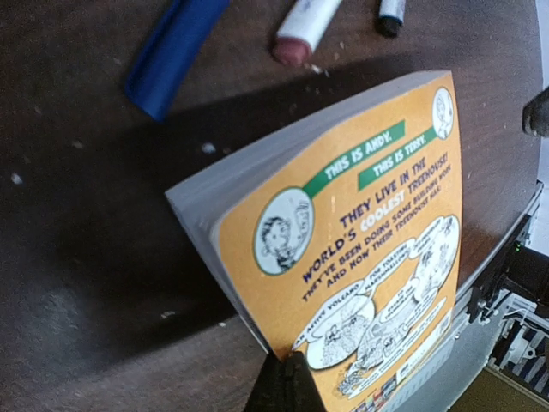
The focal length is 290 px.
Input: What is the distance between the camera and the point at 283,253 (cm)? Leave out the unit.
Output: 7.6
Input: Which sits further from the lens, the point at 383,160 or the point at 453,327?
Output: point at 453,327
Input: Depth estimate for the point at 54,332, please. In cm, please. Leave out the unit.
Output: 7.4
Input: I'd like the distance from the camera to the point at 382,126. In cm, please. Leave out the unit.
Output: 8.6
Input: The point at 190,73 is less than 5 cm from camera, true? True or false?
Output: false
